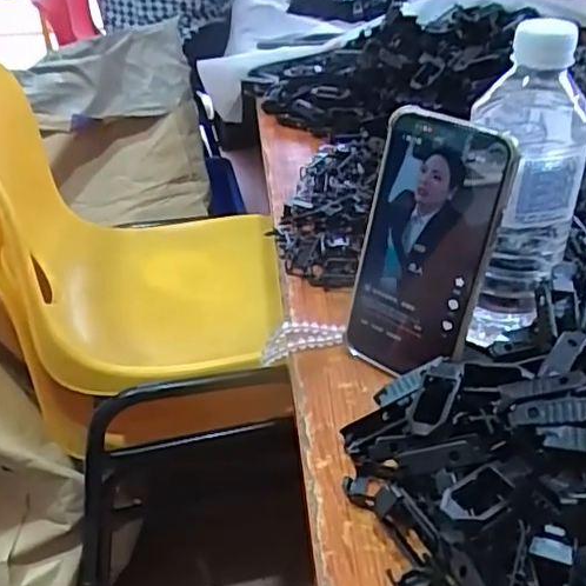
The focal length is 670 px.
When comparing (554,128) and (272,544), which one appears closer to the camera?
(554,128)

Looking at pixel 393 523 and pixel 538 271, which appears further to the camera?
pixel 538 271

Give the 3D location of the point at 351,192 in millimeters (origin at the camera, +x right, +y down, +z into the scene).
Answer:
(52, -89, 595)

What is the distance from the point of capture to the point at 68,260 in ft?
2.793

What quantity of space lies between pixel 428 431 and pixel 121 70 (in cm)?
94.2

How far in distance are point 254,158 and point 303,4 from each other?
71.5 cm

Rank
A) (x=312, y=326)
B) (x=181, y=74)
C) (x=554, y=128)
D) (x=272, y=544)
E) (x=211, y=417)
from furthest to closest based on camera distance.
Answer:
(x=181, y=74), (x=272, y=544), (x=211, y=417), (x=312, y=326), (x=554, y=128)

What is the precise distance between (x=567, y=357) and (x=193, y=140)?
91.8cm

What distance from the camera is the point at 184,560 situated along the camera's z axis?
0.868 m

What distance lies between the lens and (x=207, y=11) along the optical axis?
1.452 metres

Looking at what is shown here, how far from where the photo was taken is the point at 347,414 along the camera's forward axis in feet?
1.405

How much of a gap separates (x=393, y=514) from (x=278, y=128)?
0.534 m

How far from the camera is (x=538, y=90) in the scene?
399mm

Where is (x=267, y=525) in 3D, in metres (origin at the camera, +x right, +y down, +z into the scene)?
(-0.032, 0.295, 0.858)

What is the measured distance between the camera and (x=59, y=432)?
0.770 meters

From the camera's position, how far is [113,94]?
113.4 cm

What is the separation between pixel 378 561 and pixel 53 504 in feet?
1.784

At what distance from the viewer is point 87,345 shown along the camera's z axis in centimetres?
72.5

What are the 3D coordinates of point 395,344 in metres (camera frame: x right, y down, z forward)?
(0.067, 0.033, 0.441)

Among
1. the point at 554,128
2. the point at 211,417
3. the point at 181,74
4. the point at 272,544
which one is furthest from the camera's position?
the point at 181,74

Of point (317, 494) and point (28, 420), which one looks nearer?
point (317, 494)

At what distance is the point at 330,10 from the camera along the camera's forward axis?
43.84 inches

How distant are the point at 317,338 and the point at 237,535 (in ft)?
1.591
